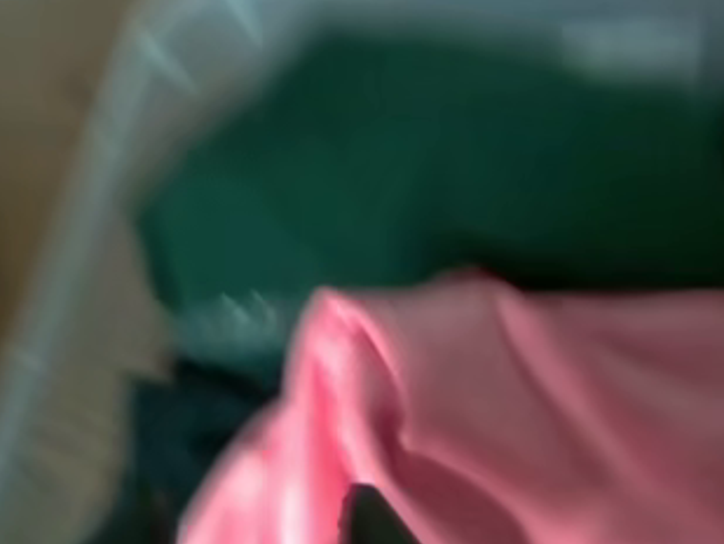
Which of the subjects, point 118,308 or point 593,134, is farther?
point 118,308

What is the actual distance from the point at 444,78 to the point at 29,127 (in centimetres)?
38.6

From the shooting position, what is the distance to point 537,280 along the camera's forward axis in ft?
0.644

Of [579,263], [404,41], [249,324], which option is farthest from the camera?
[404,41]

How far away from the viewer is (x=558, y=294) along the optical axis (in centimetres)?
19.2

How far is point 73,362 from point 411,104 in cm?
14.6

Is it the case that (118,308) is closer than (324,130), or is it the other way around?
(324,130)

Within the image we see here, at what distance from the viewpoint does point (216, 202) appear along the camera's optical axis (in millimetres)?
228

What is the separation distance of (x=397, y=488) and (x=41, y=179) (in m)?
0.413

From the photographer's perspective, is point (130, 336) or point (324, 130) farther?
point (130, 336)

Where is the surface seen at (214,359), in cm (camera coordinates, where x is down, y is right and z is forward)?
(2.6, -4.5, 22.5)

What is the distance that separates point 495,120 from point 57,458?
18.3cm

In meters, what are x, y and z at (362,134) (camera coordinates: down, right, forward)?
(-0.039, -0.001, 0.220)

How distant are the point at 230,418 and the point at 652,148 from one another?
132 millimetres

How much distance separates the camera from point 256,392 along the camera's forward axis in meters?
0.218

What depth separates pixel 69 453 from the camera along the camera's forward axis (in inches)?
10.19

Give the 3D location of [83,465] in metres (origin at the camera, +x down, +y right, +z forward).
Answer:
(0.070, -0.100, 0.263)

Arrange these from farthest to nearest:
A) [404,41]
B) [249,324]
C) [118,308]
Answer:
[118,308], [404,41], [249,324]

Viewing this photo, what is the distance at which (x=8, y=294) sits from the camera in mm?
454

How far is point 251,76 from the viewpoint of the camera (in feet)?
1.025

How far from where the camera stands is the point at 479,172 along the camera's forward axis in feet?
0.676

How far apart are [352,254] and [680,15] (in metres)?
0.114

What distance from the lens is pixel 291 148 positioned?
22.5cm
